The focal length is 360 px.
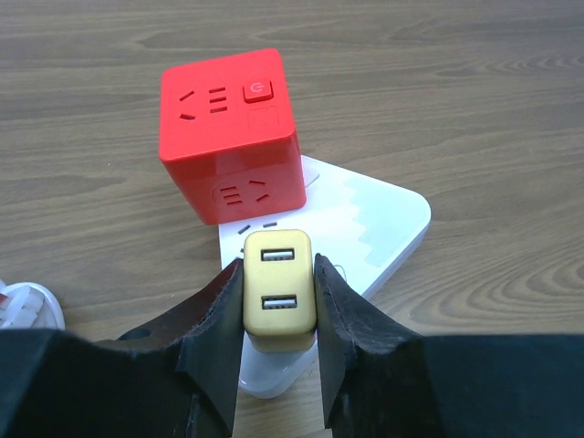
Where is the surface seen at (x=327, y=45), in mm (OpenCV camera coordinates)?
(29, -153, 312)

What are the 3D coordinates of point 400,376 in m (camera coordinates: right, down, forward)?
(0.009, 0.014, 0.031)

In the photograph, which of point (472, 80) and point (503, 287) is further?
point (472, 80)

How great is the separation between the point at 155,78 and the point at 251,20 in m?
0.106

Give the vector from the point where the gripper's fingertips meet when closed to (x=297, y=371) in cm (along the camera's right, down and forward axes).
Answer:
(0.7, 4.6, 0.7)

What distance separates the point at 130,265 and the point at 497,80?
1.094ft

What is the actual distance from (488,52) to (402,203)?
0.249 meters

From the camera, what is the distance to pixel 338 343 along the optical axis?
0.068 metres

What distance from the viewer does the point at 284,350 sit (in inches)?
5.12

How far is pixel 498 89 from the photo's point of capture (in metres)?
0.312

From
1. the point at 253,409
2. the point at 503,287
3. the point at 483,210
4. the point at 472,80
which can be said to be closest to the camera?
the point at 253,409

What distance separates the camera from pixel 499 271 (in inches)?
8.90

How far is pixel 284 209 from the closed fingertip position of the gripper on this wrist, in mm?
42

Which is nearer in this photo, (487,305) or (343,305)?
(343,305)

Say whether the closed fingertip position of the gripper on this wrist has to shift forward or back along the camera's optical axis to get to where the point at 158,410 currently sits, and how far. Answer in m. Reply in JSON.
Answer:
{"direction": "back", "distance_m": 0.097}

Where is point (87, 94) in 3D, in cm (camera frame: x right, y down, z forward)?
(-14.7, -9.0, 25.3)

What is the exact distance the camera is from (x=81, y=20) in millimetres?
288

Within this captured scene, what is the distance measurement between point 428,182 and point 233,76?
160mm

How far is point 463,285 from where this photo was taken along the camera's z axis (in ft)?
0.717

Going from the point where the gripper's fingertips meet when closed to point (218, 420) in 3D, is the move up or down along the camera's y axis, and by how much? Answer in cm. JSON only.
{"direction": "down", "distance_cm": 2.5}

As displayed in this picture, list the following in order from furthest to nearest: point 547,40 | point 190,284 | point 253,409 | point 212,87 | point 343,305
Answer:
1. point 547,40
2. point 190,284
3. point 253,409
4. point 212,87
5. point 343,305

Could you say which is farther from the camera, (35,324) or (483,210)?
(483,210)

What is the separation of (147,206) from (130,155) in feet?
0.135

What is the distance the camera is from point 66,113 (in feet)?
0.796

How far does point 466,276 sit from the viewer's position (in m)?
0.222

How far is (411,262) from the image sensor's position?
222 millimetres

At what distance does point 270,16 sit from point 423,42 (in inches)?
5.63
